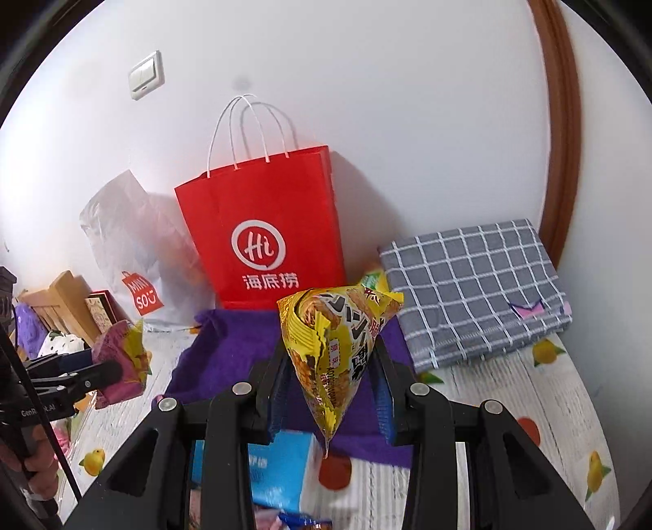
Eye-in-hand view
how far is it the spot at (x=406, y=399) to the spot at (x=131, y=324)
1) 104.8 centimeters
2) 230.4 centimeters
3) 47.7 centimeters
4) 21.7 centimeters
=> 4
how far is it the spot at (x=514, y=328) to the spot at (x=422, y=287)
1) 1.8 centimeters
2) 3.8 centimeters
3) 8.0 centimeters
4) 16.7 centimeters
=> 4
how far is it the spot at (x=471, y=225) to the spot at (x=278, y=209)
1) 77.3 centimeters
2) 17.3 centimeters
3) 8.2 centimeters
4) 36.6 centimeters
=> 4
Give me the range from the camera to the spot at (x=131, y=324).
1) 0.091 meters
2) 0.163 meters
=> 2
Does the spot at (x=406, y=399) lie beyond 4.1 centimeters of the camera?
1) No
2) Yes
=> 2
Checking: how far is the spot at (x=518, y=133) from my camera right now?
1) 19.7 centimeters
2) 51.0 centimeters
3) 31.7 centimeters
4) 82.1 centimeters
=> 3
